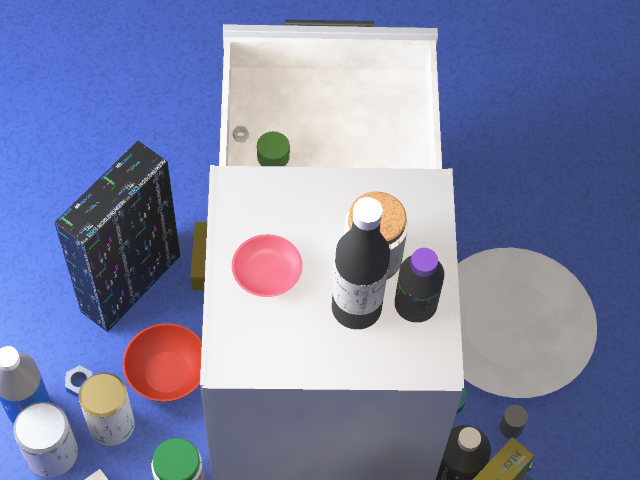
What's the depth to the can located at (107,409)?
About 1.85 m.
What depth would a depth sensor at the camera report for the bowl located at (267,265)?
About 1.64 m.
What depth would a depth sensor at the camera report for the spot at (216,124)?
About 2.23 m.
Relative to the camera, is the spot at (444,52) nearer than the box located at (120,235)? (Y/N)
N.
What is the distance between the camera and the plate located at (523,323)?
About 2.06 m.
How far does the camera sit from the spot at (94,399)?
About 1.86 m.
In this photo, does the spot at (566,352) lie less than 0.96 m from the point the shot was taken from? (Y/N)
N.
